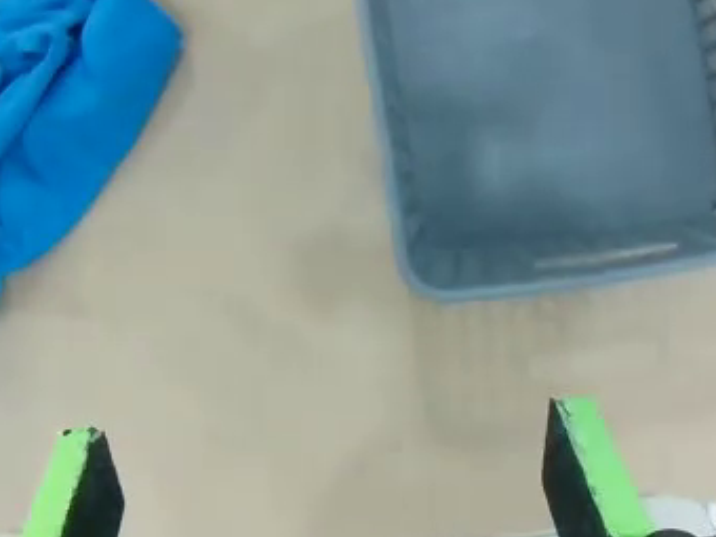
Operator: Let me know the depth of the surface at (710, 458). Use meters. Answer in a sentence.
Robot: The surface at (710, 458) appears at a camera distance of 0.487 m.
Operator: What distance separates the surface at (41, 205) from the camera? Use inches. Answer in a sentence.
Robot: The camera is separated from the surface at (41, 205) by 19.7 in.
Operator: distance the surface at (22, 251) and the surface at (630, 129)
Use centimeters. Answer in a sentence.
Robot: The segment joining the surface at (22, 251) and the surface at (630, 129) has a length of 42.0 cm.
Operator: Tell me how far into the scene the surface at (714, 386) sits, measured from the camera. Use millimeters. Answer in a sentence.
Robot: The surface at (714, 386) lies at roughly 482 mm from the camera.
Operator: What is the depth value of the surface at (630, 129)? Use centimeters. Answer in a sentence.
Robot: The surface at (630, 129) sits 46.8 cm from the camera.
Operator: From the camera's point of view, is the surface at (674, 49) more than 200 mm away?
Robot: Yes
